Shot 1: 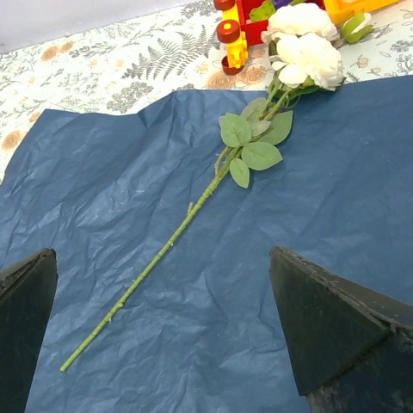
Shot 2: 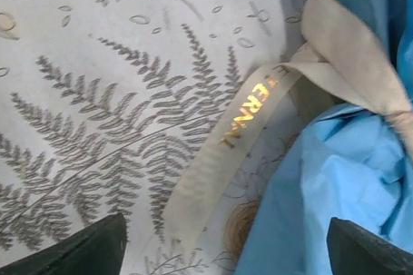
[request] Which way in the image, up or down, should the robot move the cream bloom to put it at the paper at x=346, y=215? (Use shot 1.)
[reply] down
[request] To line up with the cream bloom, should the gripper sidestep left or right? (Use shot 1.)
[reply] right
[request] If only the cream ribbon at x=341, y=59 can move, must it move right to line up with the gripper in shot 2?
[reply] no
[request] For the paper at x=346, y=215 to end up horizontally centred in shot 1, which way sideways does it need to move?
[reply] left
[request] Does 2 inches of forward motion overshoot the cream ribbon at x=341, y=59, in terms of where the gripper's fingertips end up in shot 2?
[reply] no
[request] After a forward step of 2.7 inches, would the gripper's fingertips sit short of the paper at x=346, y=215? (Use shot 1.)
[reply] yes
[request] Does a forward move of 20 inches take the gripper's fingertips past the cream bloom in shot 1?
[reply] yes
